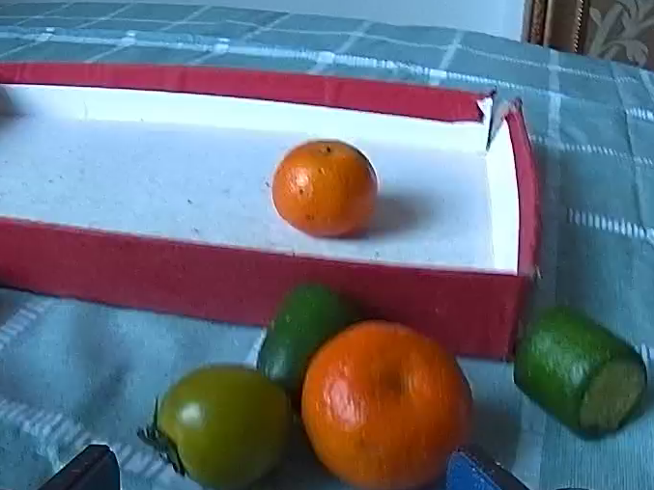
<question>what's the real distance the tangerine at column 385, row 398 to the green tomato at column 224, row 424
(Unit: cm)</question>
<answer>3.9 cm</answer>
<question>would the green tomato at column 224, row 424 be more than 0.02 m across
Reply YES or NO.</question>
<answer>YES</answer>
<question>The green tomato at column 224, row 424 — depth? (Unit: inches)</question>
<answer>6.7 in</answer>
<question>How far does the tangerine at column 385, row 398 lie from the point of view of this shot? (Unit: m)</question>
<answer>0.172 m</answer>
